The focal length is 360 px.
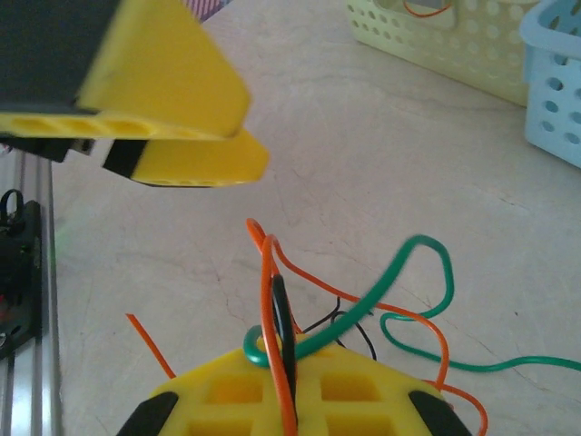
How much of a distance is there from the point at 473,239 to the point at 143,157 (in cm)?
18.5

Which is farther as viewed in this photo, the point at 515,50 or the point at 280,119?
the point at 280,119

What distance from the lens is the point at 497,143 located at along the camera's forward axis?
23.6 cm

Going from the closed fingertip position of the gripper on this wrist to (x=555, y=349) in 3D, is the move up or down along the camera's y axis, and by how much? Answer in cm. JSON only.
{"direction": "down", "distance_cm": 2.6}

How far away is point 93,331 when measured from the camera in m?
0.291

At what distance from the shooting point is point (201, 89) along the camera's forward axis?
8.4cm

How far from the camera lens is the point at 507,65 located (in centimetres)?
22.2

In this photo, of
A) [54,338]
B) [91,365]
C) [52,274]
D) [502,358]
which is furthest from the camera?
[52,274]

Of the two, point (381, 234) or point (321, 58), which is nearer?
point (381, 234)

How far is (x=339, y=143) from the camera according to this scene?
0.961 ft

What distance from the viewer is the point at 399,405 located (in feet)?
0.196

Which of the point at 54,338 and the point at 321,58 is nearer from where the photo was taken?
the point at 54,338

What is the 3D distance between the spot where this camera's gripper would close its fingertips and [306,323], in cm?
13.4

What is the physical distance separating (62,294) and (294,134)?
26.2 centimetres

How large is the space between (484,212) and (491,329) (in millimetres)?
71

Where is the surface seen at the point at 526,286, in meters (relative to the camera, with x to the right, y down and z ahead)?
(0.126, 0.035, 0.185)

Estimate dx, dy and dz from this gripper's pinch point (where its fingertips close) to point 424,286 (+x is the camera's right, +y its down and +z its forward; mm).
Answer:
(79, 4, 113)

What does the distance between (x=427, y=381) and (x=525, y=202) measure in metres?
0.119

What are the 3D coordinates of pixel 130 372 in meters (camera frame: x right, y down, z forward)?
(-0.112, 0.111, 0.255)

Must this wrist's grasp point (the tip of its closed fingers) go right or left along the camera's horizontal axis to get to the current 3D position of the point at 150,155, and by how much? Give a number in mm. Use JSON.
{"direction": "left", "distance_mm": 61}

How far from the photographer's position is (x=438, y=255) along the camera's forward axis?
212 mm

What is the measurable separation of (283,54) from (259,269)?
0.869 ft

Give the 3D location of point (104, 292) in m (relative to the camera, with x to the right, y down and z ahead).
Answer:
(-0.158, 0.064, 0.309)

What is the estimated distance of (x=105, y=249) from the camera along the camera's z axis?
34.1 centimetres

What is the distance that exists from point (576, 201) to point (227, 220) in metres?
0.234

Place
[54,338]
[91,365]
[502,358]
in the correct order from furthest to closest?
1. [54,338]
2. [91,365]
3. [502,358]

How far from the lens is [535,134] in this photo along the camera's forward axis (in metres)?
0.212
